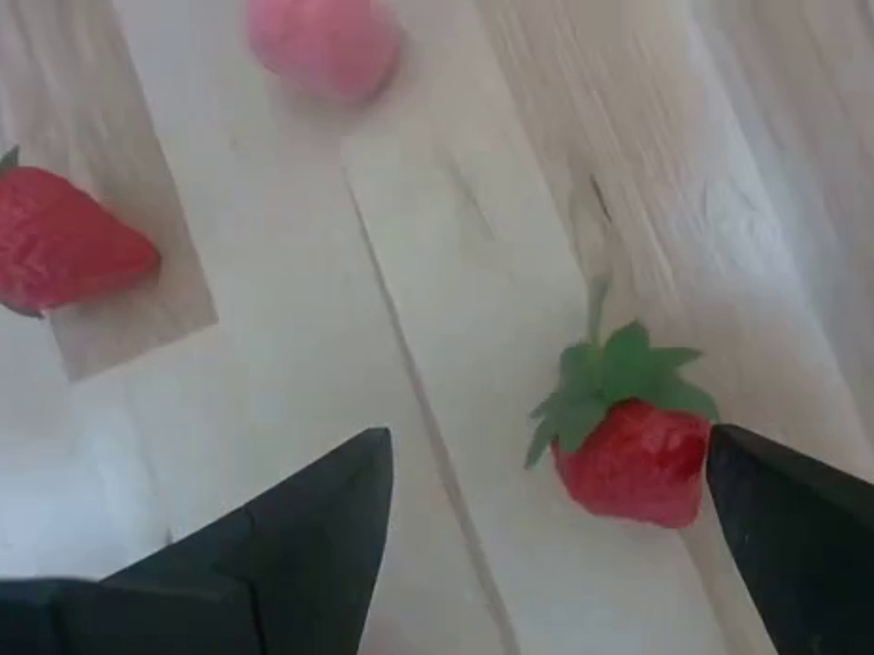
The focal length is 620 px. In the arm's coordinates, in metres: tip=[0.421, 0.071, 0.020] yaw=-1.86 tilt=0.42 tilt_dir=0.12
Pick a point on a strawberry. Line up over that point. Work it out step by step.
Strawberry: at (23, 242)
Where the gripper would land: (558, 437)
Gap right in the image: about -0.118 m
Gap up in the image: about 0.041 m
Image right, in the arm's axes = (cos(yaw), sin(yaw)) = (cos(-1.86), sin(-1.86)) = (-0.285, -0.958)
Image up, in the arm's axes = (-sin(yaw), cos(yaw)) = (0.958, -0.285)
Move = gap right * image right + gap up * image up = -0.118 * (-0.285, -0.958) + 0.041 * (0.958, -0.285) = (0.073, 0.101) m
Goal = tip + move = (0.421, 0.071) + (0.073, 0.101) = (0.494, 0.172) m
Distance to move = sqrt(0.073^2 + 0.101^2) = 0.125 m
Lined up before moving (within 0.02 m)? 0.125 >= 0.02, so no
